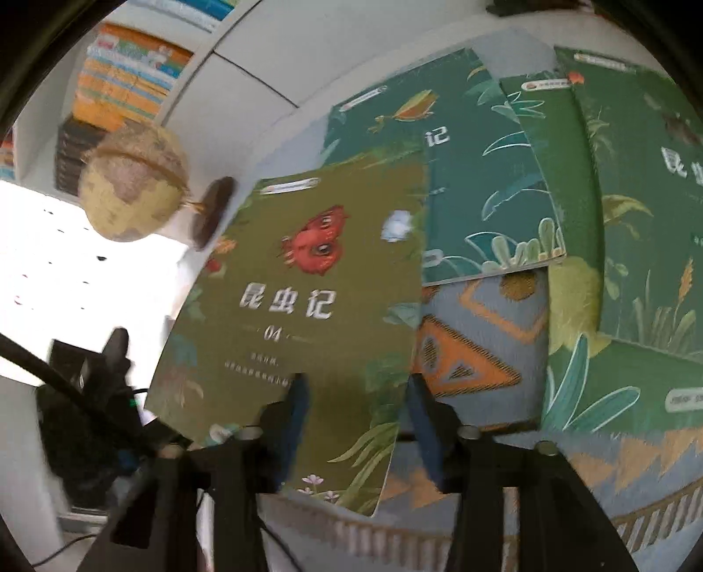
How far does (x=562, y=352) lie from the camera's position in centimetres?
8.0

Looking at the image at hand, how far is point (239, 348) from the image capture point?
5.68 inches

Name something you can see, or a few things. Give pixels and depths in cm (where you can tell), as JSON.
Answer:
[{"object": "olive-green book", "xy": [308, 282], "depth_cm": 15.0}, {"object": "small globe", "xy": [132, 185]}]

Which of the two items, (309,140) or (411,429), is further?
(309,140)

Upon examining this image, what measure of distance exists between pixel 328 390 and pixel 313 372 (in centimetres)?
1.2

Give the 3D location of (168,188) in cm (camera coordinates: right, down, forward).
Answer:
(-25.6, -16.8, 27.8)

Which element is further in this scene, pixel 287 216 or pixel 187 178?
pixel 187 178

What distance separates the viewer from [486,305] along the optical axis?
10.7 centimetres

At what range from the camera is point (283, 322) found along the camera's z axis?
143 mm

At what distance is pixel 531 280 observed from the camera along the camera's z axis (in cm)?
9.6

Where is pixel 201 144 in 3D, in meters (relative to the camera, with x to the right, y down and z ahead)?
(-0.269, -0.290, 0.351)

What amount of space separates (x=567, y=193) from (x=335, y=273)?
127 millimetres

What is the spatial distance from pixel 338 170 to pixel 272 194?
62 mm

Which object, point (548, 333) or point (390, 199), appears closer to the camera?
point (548, 333)

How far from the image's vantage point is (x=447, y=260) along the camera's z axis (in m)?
0.118

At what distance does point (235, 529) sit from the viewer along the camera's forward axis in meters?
0.040

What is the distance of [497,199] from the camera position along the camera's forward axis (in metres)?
0.109

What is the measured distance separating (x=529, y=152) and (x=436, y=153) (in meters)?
0.055
